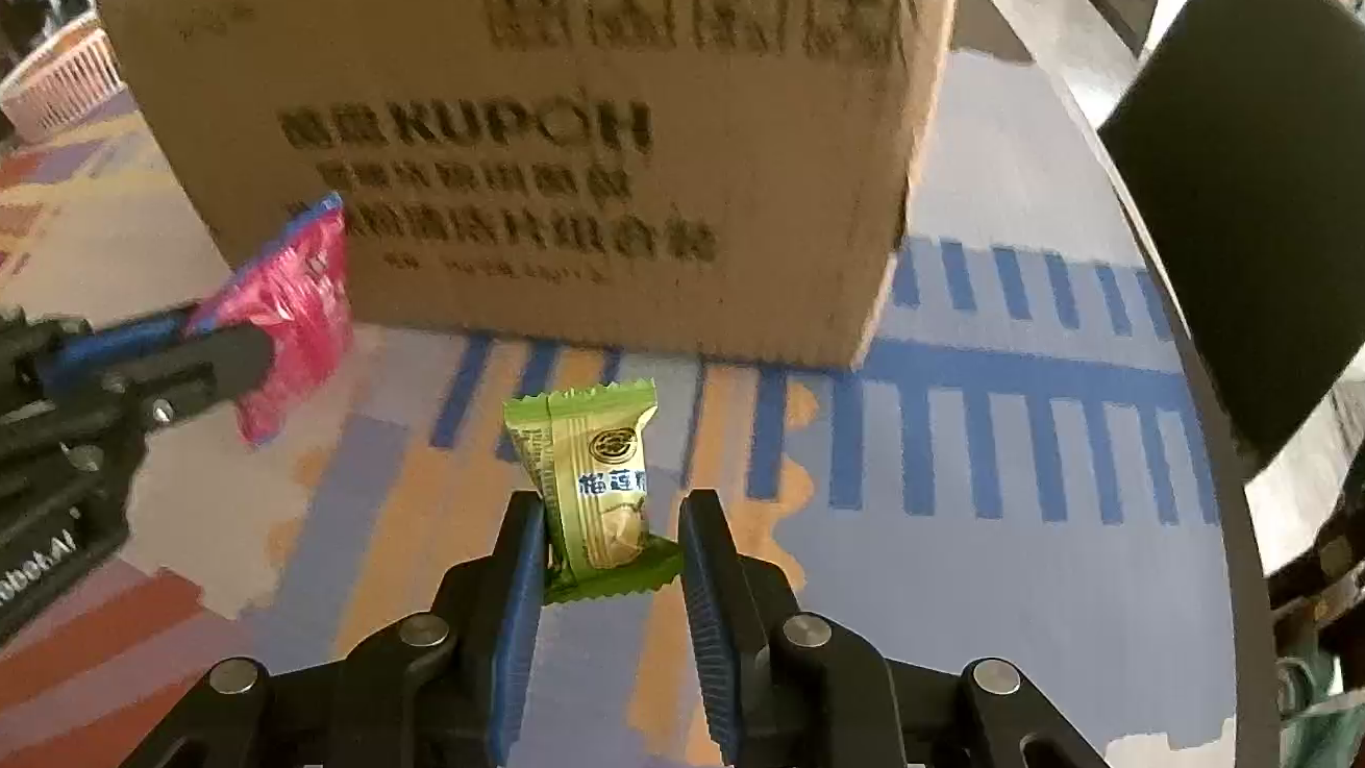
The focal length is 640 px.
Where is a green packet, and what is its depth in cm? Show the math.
Position in the image: (577, 439)
Endpoints: (577, 388), (607, 595)
Apparent size = √((607 - 577)² + (595 - 388)²) = 209 px
Actual size ≈ 4.0 cm
Depth = focal length × actual size / apparent size = 640 × 4.0 / 209 = 12.2 cm
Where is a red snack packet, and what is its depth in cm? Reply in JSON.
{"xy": [288, 289], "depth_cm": 15.4}
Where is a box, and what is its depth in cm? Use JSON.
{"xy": [605, 72], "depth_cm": 12.5}
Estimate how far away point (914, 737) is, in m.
0.06
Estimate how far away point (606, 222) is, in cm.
16.0
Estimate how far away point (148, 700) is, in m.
0.14
